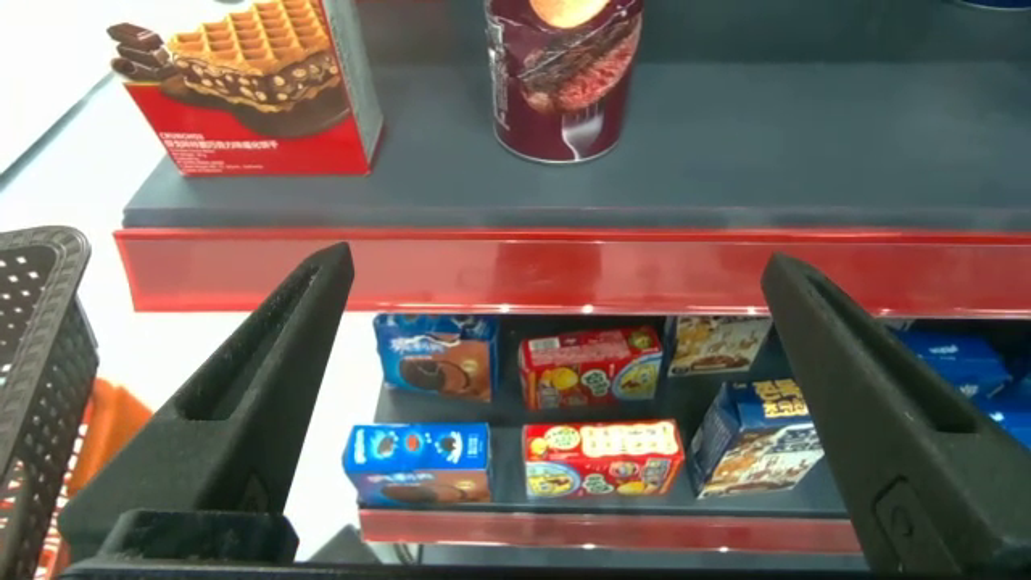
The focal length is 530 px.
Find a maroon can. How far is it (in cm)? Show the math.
Location: (563, 73)
Opposite edges: (492, 81), (629, 81)
Size in the image = 629 − 492 = 137 px
True size ≈ 6.1 cm
Distance from the camera = focal length × true size / size in the image = 530 × 6.1 / 137 = 23.6 cm
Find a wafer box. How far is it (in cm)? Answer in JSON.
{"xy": [250, 81], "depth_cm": 22.0}
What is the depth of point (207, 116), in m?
0.232
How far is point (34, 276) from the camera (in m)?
0.334
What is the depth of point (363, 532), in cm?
55.4
